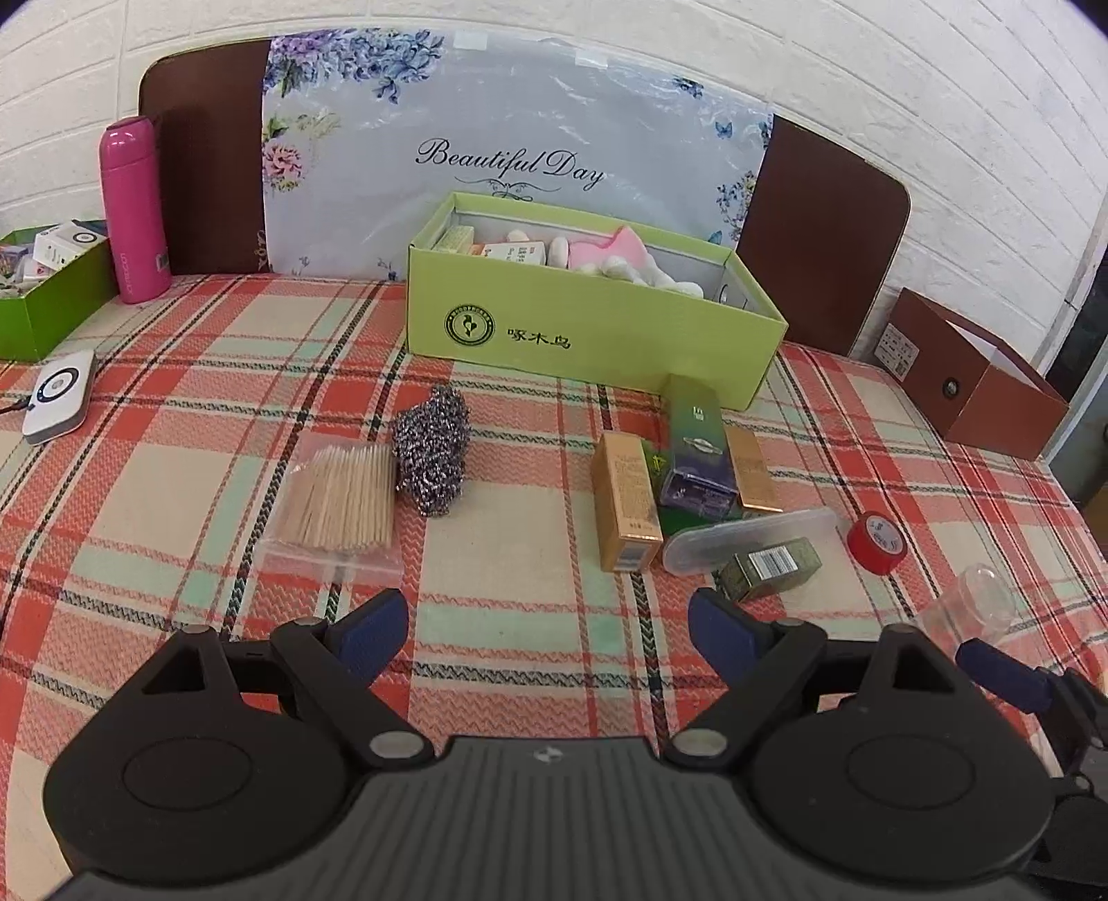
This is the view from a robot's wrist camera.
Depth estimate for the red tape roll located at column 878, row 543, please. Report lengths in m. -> approx. 0.301 m
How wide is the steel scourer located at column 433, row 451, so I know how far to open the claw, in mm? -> approx. 40 mm
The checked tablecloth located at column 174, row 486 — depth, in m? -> approx. 0.245 m
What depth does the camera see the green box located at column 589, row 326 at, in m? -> approx. 0.353 m
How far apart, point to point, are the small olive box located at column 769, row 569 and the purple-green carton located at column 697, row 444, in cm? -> approx. 8.3 cm
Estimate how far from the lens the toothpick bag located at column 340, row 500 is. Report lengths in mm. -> approx. 262 mm
